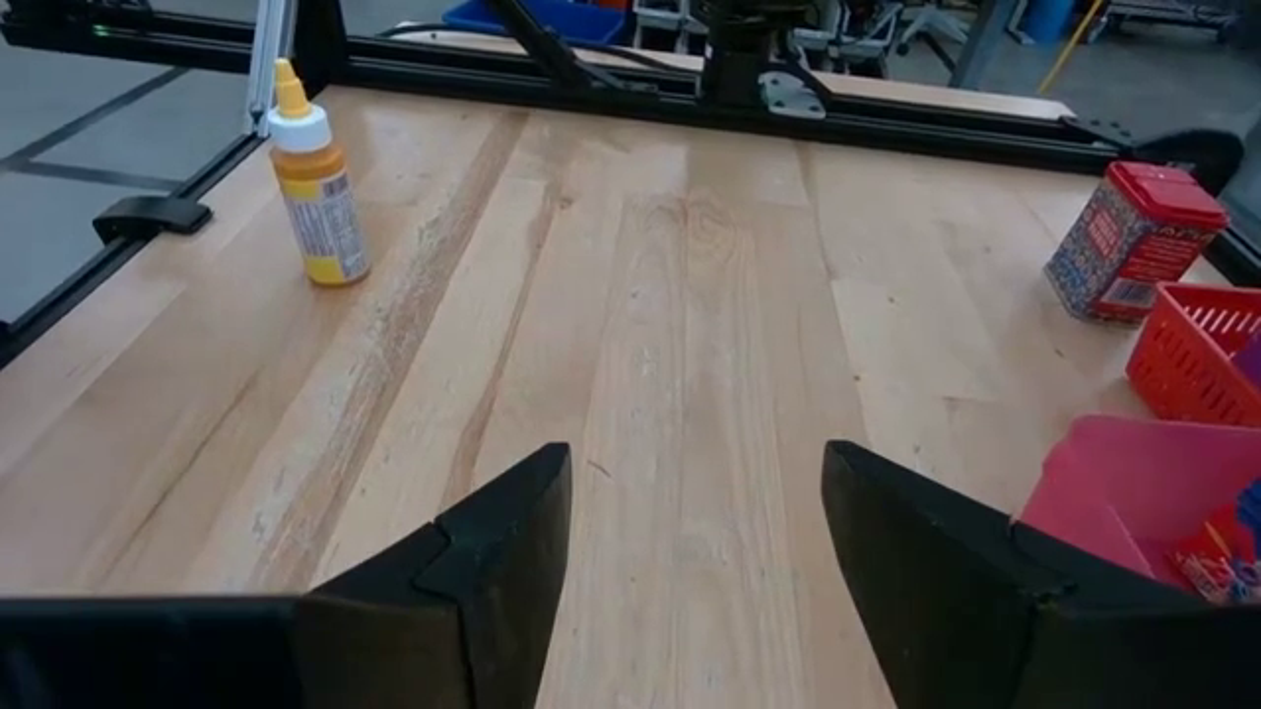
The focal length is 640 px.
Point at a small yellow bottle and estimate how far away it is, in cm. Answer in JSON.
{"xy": [308, 160], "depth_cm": 31.4}
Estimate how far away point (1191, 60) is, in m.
3.774
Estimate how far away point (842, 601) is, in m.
0.253
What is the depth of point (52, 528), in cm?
24.5
